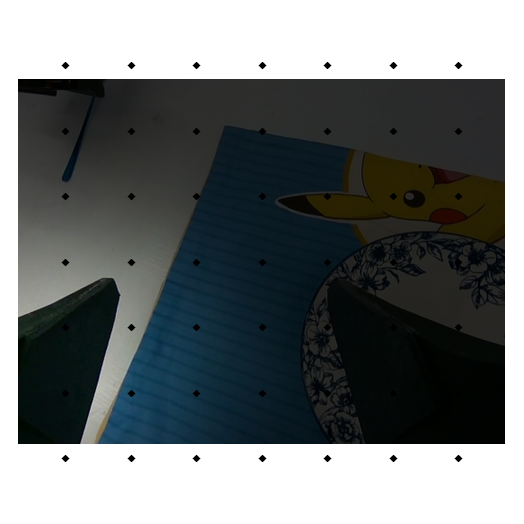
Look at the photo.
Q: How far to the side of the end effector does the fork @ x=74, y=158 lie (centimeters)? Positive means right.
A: -18.4
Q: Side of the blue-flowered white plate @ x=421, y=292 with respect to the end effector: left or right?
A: right
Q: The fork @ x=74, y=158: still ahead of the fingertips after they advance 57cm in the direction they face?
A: No.
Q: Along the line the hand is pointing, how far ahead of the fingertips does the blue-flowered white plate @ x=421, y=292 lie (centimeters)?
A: 8.2
